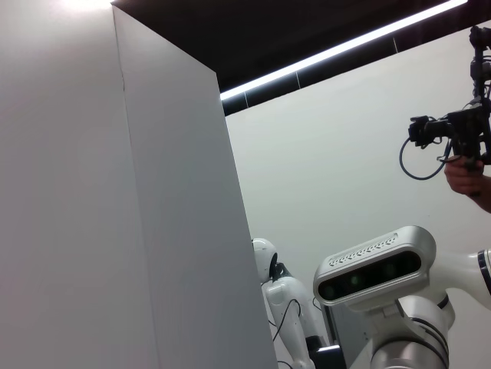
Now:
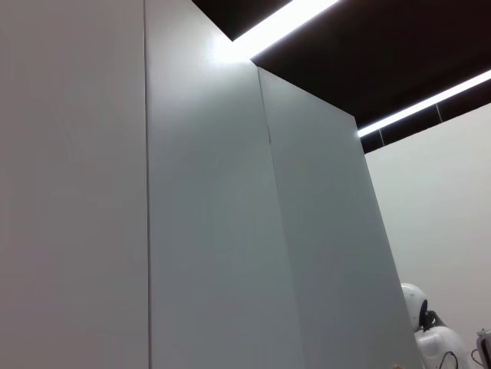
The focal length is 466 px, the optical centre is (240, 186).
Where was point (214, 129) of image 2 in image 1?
[55, 67]
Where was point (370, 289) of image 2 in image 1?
[223, 243]
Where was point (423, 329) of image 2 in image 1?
[273, 279]
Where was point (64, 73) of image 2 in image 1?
out of view
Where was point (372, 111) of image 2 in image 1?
[238, 73]
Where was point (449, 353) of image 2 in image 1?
[293, 300]
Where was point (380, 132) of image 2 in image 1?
[245, 95]
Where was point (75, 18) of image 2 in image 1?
out of view
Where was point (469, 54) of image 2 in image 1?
[327, 26]
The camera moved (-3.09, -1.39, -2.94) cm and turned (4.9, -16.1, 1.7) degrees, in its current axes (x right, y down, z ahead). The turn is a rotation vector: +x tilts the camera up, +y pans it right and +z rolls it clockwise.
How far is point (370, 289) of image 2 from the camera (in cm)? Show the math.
Match in image 1: (223, 243)
Lens distortion: small
With the camera's turn undone = (223, 243) rotated by (-4.9, 16.1, -1.7) degrees = (360, 285)
Shift in x = 360 - 370 = -10 px
Pixels from centre = 360 - 240 = 120 px
Depth = (focal length * move right - pixels from centre * move ahead) / shift = (466 * (-3.09) - 120 * (-2.94)) / (-10) = (-1439.94 - (-352.8)) / (-10) = -1087.14 / (-10) = 108.7 cm
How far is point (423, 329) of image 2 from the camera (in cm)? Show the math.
Match in image 1: (273, 279)
Lens distortion: small
With the camera's turn undone = (273, 279) rotated by (-4.9, 16.1, -1.7) degrees = (417, 326)
Shift in x = 417 - 423 = -6 px, too small to triangulate
Depth ~ 211.5 cm
